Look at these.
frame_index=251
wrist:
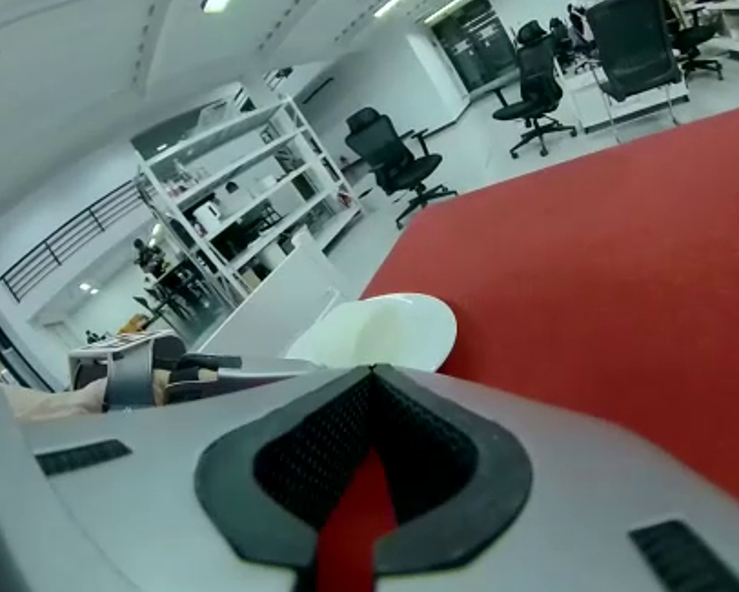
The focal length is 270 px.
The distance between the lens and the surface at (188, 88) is 48.5 inches.
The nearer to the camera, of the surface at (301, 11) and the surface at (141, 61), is the surface at (141, 61).
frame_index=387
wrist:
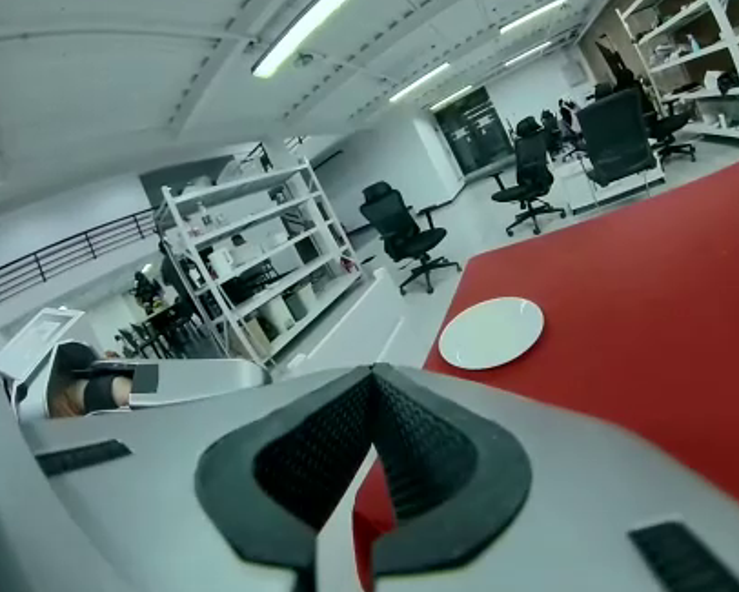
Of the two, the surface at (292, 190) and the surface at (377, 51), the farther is the surface at (292, 190).
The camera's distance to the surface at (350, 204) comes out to 100.2 inches.
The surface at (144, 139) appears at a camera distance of 47.3 inches.
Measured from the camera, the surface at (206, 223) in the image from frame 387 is 48.1 inches away.
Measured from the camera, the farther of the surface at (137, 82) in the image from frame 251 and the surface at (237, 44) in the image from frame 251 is the surface at (237, 44) in the image from frame 251.
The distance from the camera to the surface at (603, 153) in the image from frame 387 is 31.5 inches.
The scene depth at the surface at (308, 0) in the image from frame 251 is 41.6 inches.
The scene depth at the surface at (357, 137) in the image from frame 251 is 44.5 inches.
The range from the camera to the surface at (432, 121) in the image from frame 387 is 87.3 inches.
